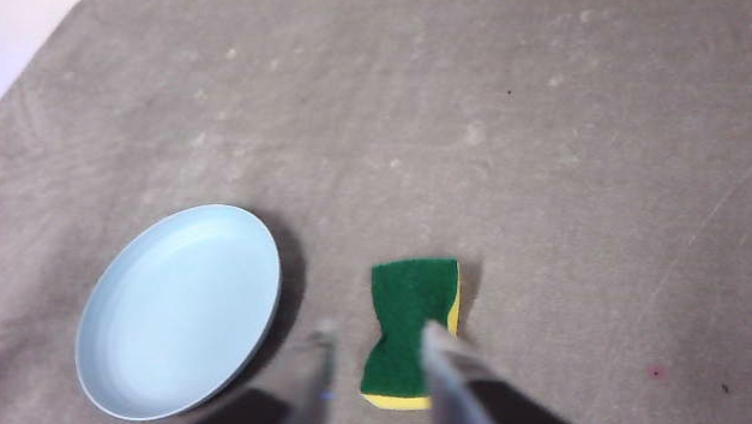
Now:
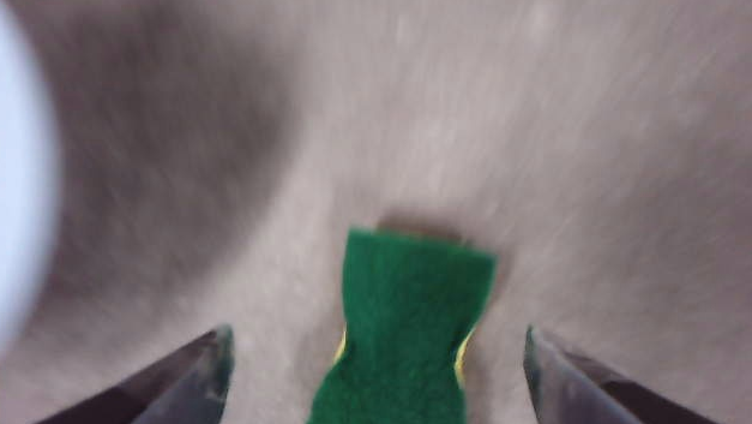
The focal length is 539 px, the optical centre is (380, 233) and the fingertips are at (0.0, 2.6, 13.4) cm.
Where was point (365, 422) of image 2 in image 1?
[395, 369]
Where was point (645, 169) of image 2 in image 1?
[552, 198]
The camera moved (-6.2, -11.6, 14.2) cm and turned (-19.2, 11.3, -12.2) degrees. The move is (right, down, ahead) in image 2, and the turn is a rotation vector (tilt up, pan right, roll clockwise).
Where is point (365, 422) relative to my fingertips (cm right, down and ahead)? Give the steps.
Same point in image 1: (395, 369)
Lens distortion: small
With the camera's turn undone = (395, 369) rotated by (19.2, -11.3, 12.2) degrees = (279, 176)
Disparity in y = 176 − 422 = -246 px
Pixels from centre = 176 − 233 = -57 px
Depth = (focal length × move down − pixels from centre × move ahead) ÷ disparity = (539 × (-11.6) − (-57) × 14.2) ÷ (-246) = (-6252.4 − (-809.4)) ÷ (-246) = -5443 ÷ (-246) = 22.1 cm
Right of the camera = (x − centre x) × depth ÷ focal length = (365 − 380) × 22.1 ÷ 539 = -0.6 cm
Down from the camera = (y − centre y) × depth ÷ focal length = (422 − 233) × 22.1 ÷ 539 = 7.7 cm
Offset = (right, down, depth) − fingertips = (-0.6, 7.7, 22.1) − (0.0, 2.6, 13.4) = (-0.6, 5.1, 8.7) cm
Would closing now pinch that exact spot? no
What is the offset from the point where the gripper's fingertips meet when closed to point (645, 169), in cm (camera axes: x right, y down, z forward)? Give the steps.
Same point in image 1: (552, 198)
Lens distortion: small
With the camera's turn undone = (552, 198) rotated by (19.2, -11.3, 12.2) degrees = (471, 40)
Disparity in x = 471 − 645 = -174 px
Pixels from centre = 471 − 380 = 91 px
Depth = (focal length × move right − pixels from centre × move ahead) ÷ disparity = (539 × (-6.2) − 91 × 14.2) ÷ (-174) = (-3341.8 − 1292.2) ÷ (-174) = -4634 ÷ (-174) = 26.6 cm
Right of the camera = (x − centre x) × depth ÷ focal length = (645 − 380) × 26.6 ÷ 539 = 13.1 cm
Down from the camera = (y − centre y) × depth ÷ focal length = (169 − 233) × 26.6 ÷ 539 = -3.2 cm
Offset = (right, down, depth) − fingertips = (13.1, -3.2, 26.6) − (0.0, 2.6, 13.4) = (13.1, -5.8, 13.2) cm
Would closing now pinch that exact spot? no
